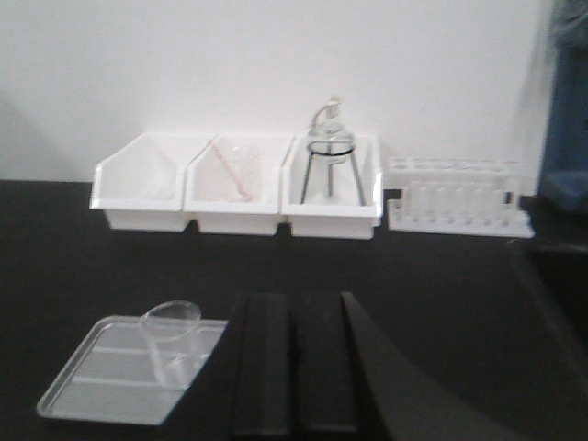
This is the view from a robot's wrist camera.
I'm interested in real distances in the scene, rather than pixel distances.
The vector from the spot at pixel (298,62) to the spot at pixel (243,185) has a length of 0.247 metres.
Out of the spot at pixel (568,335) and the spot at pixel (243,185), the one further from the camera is the spot at pixel (243,185).
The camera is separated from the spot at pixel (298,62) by 0.828 metres.
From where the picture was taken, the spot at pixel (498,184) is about 0.728 metres away.
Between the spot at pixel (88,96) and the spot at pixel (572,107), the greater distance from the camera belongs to the spot at pixel (88,96).
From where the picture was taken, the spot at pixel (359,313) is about 0.106 metres away.
